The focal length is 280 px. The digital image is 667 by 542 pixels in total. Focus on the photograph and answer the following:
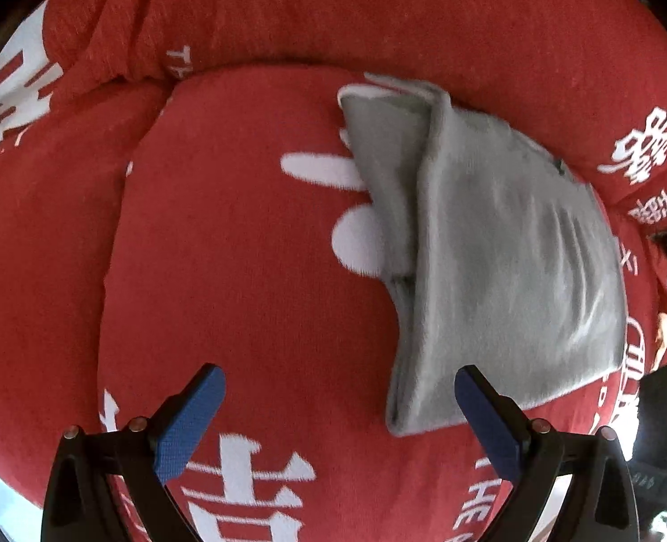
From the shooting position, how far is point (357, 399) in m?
0.154

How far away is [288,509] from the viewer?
131mm

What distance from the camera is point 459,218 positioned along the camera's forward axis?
176 millimetres

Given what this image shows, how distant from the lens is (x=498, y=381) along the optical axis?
0.545 ft

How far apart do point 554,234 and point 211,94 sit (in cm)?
33.8

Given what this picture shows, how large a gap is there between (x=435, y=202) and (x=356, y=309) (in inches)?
3.42

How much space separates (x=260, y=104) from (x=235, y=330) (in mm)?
174

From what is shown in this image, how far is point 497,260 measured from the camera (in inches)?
7.00

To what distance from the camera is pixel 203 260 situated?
158mm

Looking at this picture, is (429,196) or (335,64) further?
(335,64)

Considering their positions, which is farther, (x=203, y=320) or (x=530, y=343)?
(x=530, y=343)

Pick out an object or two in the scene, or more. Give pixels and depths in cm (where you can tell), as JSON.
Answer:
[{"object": "folded grey garment", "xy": [493, 258], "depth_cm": 17.7}, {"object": "raised back roll", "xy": [381, 30]}]

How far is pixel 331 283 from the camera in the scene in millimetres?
166

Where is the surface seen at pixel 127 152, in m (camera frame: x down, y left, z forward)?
(-0.106, 0.180, 0.176)

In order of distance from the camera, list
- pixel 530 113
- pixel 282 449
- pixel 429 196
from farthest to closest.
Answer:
pixel 530 113, pixel 429 196, pixel 282 449

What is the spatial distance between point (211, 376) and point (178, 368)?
0.070m

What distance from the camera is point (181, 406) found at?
0.073 metres

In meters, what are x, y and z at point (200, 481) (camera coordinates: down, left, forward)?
(0.135, 0.088, 0.125)
